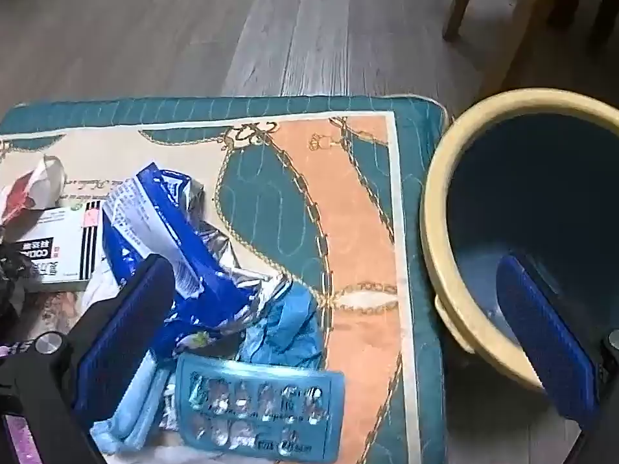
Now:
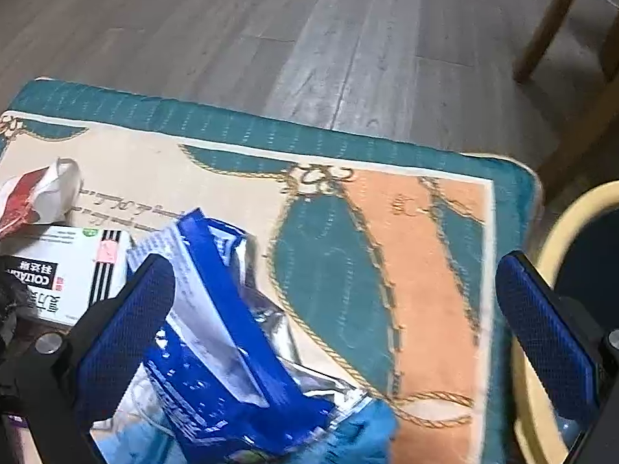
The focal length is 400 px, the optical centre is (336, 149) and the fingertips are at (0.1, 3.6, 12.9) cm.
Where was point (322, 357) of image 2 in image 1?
[261, 265]
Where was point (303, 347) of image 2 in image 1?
[243, 258]
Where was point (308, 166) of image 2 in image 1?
[241, 127]
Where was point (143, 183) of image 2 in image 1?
[114, 165]
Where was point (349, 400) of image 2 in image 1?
[272, 286]
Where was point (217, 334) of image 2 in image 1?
[170, 246]
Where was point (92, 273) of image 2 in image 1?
[81, 236]
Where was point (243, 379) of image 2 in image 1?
[190, 281]
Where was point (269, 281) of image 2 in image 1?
[218, 217]
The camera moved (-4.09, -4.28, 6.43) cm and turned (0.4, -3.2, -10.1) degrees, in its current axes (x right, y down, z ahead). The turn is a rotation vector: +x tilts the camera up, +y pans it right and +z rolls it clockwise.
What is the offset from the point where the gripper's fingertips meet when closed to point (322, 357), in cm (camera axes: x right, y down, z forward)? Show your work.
Match in image 1: (261, 265)
Lens distortion: too large to triangulate
Depth by eye ~ 20.9 cm
Right of the camera ~ -0.8 cm
Down from the camera ~ 12.0 cm
From the fingertips = (right, down, depth) - fingertips = (-0.8, 12.0, 20.9) - (0.1, 3.6, 12.9) = (-0.9, 8.4, 8.0) cm
Between the fingers? no
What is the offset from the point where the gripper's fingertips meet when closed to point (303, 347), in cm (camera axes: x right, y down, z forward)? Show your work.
Match in image 1: (243, 258)
Lens distortion: too large to triangulate
Depth by eye ~ 21.3 cm
Right of the camera ~ -1.9 cm
Down from the camera ~ 11.5 cm
From the fingertips = (right, down, depth) - fingertips = (-1.9, 11.5, 21.3) - (0.1, 3.6, 12.9) = (-2.0, 7.9, 8.4) cm
Between the fingers? no
